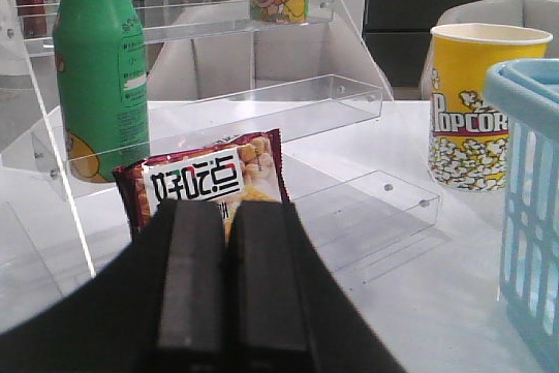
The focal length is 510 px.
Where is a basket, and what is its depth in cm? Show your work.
Location: (528, 196)
Endpoints: (521, 59), (521, 336)
Apparent size = 336 − 59 = 277 px
Physical size ≈ 20.0 cm
Distance from the camera = focal length × physical size ÷ apparent size = 510 × 20.0 ÷ 277 = 36.8 cm
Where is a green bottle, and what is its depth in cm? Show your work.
Location: (99, 63)
Endpoints: (54, 42), (143, 33)
Apparent size = √((143 − 54)² + (42 − 33)²) = 89 px
Physical size ≈ 6.2 cm
Distance from the camera = focal length × physical size ÷ apparent size = 510 × 6.2 ÷ 89 = 35.5 cm
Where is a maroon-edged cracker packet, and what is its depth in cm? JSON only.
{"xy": [209, 181], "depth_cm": 37.4}
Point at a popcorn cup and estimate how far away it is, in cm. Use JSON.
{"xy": [466, 109], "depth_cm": 55.5}
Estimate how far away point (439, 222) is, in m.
0.53
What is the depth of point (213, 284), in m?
0.08
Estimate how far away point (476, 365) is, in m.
0.34
